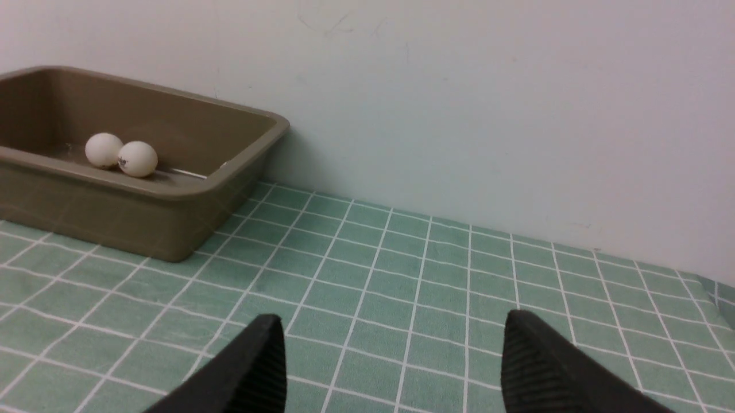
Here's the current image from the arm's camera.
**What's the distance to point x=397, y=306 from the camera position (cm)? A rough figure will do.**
46

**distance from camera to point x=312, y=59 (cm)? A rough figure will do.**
56

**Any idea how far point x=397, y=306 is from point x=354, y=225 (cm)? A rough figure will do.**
14

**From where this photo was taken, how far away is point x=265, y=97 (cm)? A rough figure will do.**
59

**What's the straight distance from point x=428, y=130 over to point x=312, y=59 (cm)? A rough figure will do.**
15

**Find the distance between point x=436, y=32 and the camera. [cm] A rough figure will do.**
53

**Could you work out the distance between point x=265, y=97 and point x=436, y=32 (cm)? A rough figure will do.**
20

